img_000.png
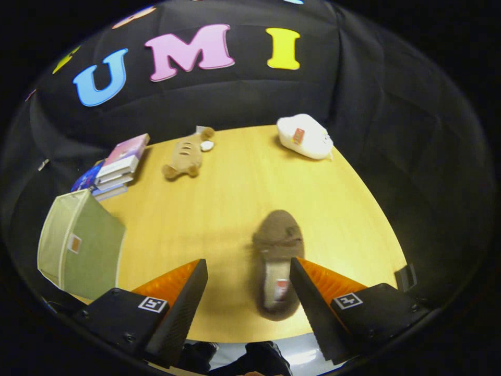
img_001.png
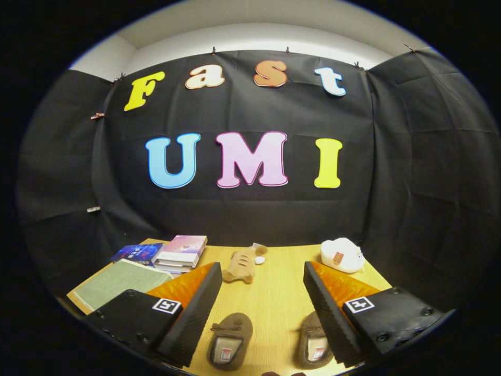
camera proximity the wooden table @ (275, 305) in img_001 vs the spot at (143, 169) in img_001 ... The wooden table @ (275, 305) in img_001.
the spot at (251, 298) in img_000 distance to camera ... 23.3 cm.
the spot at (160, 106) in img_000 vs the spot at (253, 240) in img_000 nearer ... The spot at (253, 240) in img_000.
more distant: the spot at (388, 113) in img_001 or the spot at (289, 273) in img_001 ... The spot at (388, 113) in img_001.
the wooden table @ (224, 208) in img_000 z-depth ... 39.8 cm.
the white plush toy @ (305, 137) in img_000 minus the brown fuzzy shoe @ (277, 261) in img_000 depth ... 19.7 cm.
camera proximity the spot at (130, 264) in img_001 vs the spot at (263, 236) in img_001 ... The spot at (130, 264) in img_001.
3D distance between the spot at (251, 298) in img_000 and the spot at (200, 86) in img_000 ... 82.3 cm.
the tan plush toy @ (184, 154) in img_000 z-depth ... 48.4 cm.
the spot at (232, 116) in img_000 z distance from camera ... 73.6 cm.
